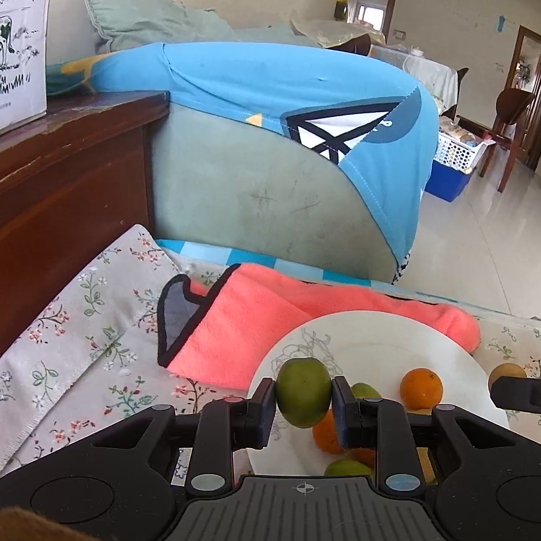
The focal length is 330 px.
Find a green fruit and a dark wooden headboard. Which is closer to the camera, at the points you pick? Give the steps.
Green fruit: pixel (302, 380), depth ~ 13.4 cm
Dark wooden headboard: pixel (39, 199), depth ~ 18.7 cm
Compare the depths: 13.4 < 18.7
Closer to the camera: green fruit
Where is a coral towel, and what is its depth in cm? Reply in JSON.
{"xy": [215, 336], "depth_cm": 24.4}
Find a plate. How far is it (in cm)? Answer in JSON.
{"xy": [373, 348], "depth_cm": 27.1}
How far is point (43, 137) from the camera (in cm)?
15.7
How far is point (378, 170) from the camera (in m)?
0.304
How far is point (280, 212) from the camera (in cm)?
36.0
